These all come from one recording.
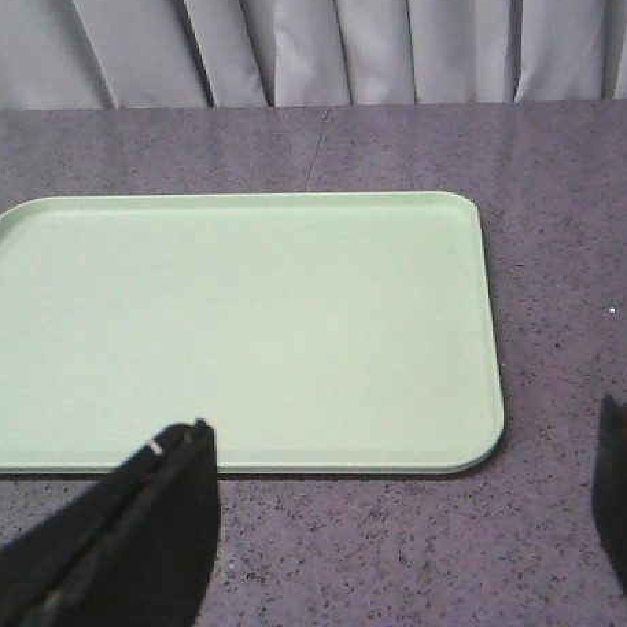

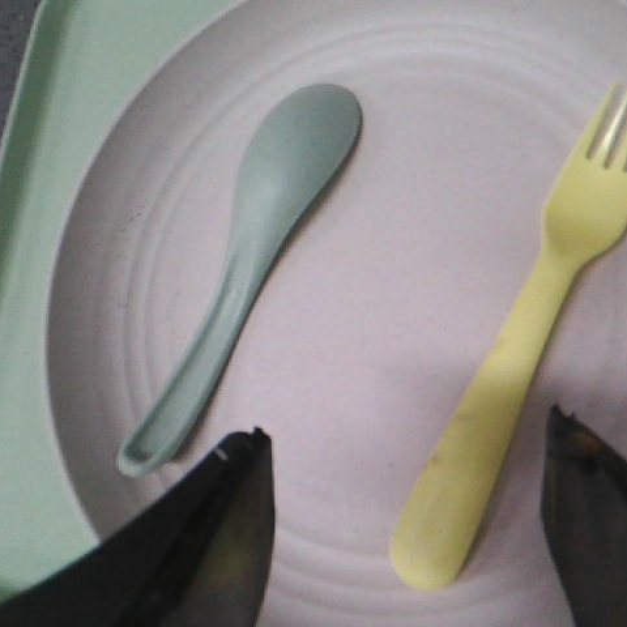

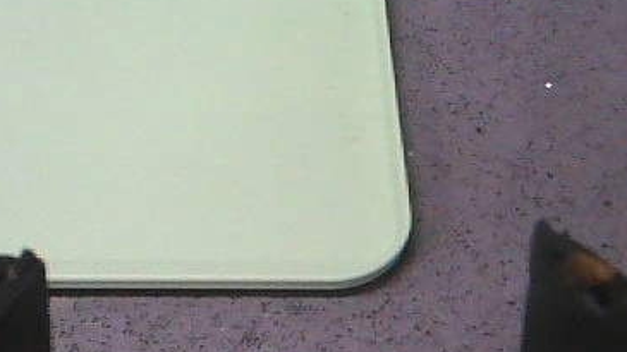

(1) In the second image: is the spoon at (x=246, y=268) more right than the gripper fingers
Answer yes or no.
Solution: No.
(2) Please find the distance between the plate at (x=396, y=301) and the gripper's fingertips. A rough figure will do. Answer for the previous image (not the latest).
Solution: 103mm, roughly.
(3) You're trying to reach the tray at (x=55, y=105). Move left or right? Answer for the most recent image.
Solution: Pretty sure it's left.
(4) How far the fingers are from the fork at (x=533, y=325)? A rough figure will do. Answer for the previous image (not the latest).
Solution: 90mm, roughly.
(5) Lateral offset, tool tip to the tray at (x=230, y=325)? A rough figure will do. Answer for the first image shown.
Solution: Close to 108mm to the left.
